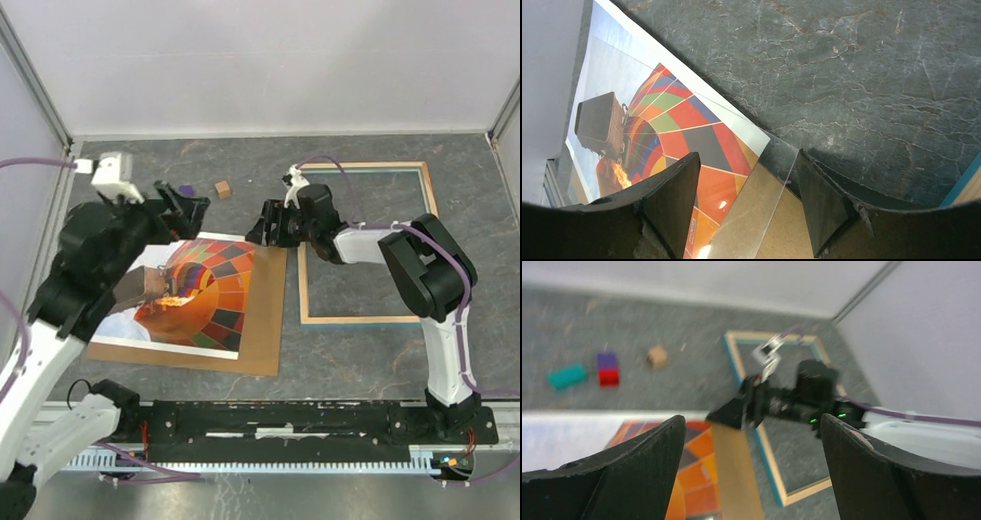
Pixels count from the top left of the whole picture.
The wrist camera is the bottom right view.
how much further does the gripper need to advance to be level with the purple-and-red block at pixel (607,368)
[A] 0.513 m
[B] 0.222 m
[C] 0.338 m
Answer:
B
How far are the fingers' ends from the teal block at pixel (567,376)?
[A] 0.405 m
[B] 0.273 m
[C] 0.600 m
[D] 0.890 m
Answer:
A
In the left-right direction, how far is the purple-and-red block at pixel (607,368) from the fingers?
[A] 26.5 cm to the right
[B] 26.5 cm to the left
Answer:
B
